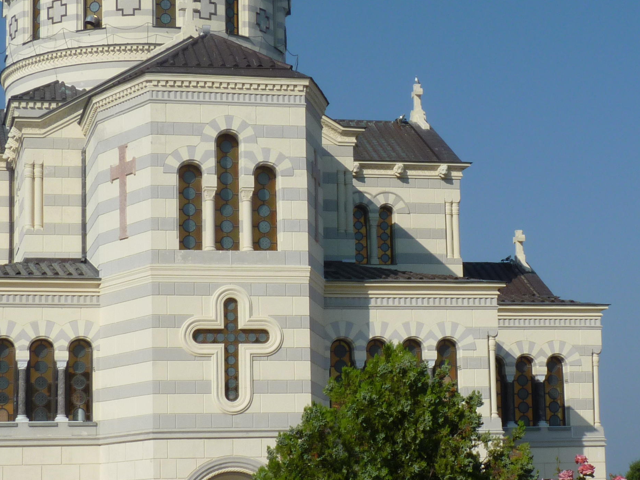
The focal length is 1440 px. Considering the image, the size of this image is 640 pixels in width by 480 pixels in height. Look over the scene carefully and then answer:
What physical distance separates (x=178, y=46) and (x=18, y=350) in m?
7.16

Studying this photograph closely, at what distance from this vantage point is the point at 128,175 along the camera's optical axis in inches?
1099

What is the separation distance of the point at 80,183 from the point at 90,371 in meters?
4.92

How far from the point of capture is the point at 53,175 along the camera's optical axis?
3175cm

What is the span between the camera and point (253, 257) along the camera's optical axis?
27.2 meters

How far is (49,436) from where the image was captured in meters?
28.1

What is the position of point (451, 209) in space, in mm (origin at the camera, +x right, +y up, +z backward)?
(3297, 765, -35962)

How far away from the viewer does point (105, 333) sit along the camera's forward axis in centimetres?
2807

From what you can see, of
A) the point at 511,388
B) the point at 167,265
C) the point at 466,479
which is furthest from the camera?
the point at 511,388

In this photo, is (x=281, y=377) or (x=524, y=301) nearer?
(x=281, y=377)

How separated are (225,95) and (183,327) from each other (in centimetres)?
455

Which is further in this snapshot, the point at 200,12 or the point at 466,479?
the point at 200,12

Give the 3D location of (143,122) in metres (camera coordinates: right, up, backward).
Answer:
(-3.35, 2.25, -27.59)

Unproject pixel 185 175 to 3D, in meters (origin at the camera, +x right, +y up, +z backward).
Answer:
(-2.55, 1.23, -27.45)

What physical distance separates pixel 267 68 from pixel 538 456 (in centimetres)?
1173

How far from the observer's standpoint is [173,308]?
26884mm

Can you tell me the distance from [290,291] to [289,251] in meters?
0.77

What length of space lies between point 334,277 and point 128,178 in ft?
16.0

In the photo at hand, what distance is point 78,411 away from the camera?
93.1 ft

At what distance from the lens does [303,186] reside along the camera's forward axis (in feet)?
90.7

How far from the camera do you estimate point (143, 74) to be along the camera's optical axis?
1089 inches

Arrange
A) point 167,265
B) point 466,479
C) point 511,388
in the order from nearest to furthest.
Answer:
point 466,479 < point 167,265 < point 511,388

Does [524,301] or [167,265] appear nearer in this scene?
[167,265]
